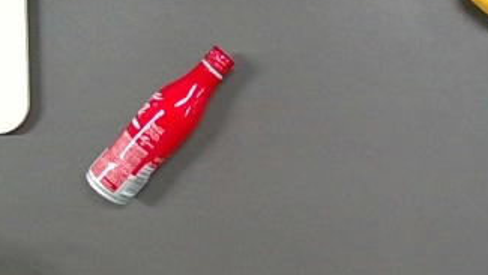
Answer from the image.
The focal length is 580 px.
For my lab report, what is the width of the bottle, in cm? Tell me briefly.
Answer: Probably around 5.3 cm.
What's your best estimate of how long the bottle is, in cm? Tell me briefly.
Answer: Around 18.7 cm long.
